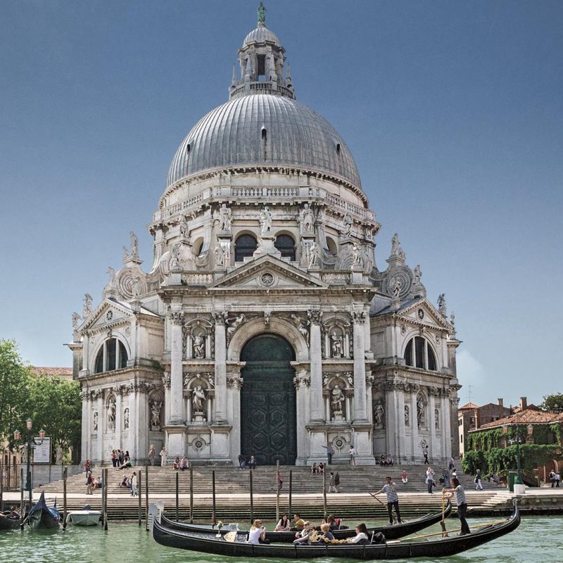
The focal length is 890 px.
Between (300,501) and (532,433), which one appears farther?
(532,433)

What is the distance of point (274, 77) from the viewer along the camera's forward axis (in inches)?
2279

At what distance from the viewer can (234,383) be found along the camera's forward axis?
42.6m

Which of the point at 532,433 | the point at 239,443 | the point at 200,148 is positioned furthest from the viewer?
the point at 532,433

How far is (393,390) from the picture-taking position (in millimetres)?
46969

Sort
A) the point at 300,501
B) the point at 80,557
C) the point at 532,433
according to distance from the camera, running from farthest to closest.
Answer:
the point at 532,433, the point at 300,501, the point at 80,557

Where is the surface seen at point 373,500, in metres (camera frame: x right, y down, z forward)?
(3.47, 8.26, 33.69)

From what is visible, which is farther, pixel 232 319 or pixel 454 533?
pixel 232 319

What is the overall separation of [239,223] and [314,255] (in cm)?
695

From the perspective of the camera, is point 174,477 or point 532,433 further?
point 532,433

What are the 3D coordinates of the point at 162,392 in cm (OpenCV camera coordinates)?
(-626, 585, 4706)

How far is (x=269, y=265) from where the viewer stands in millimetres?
43250

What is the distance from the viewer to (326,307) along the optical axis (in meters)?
43.3

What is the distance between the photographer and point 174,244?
1970 inches

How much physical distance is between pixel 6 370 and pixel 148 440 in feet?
36.3

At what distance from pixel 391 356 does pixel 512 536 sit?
19.6 m

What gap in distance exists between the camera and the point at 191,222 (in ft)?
170

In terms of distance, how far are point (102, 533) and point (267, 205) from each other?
24579 millimetres

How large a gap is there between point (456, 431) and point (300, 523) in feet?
112

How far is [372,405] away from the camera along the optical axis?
47.7 meters

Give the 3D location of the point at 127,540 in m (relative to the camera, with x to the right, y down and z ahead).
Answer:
(-4.79, 8.08, 27.78)

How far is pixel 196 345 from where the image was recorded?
1689 inches

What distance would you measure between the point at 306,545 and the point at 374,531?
76.1 inches
